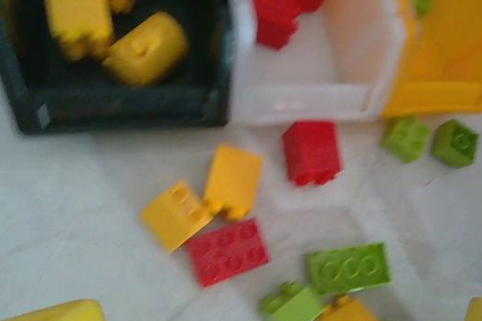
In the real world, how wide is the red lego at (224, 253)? 3.0 cm
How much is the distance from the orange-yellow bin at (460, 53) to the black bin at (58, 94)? 33.2 cm
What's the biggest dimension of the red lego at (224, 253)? 4.7 cm
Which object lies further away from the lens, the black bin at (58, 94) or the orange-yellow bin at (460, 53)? The orange-yellow bin
